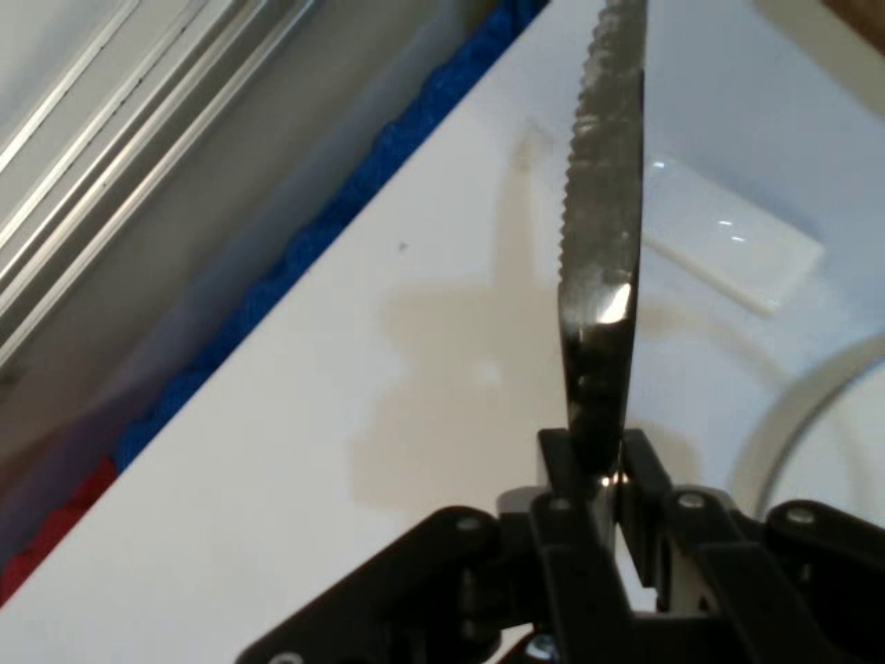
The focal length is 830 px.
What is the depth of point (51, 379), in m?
0.695
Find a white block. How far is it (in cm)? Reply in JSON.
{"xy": [733, 249], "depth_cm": 31.4}
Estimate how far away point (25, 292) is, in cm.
47.1
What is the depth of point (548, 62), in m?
0.356
